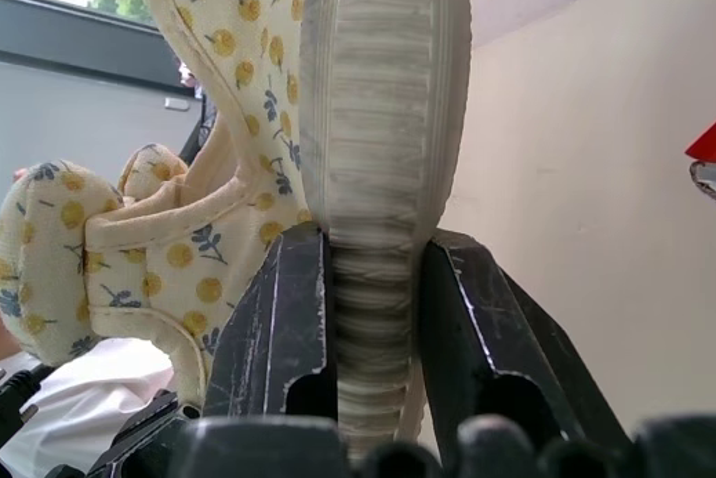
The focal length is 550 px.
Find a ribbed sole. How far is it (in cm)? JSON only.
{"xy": [385, 29], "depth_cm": 8.2}
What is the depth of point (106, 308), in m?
0.146
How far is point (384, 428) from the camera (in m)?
0.097
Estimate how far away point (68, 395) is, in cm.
82.1
